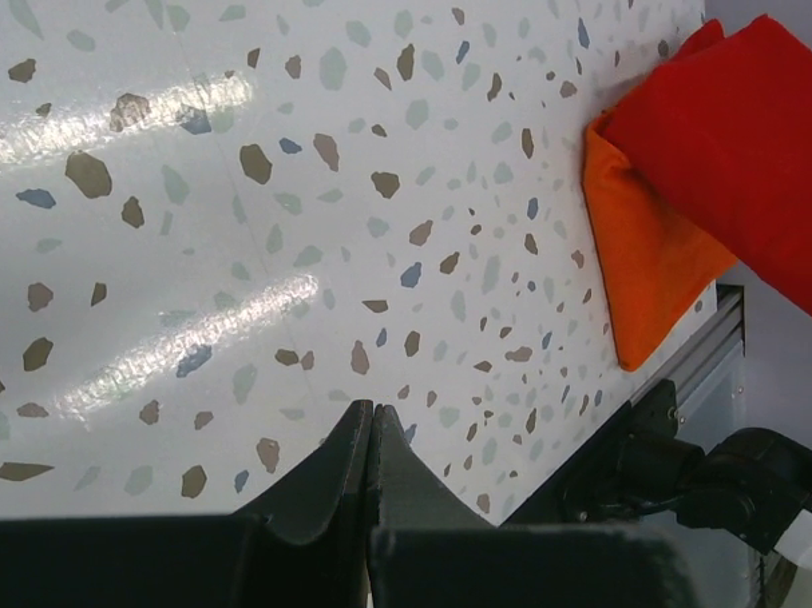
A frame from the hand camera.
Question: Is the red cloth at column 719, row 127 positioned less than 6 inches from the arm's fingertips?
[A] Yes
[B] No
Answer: [B]

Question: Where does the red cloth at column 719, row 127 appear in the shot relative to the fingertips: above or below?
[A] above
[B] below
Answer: [A]

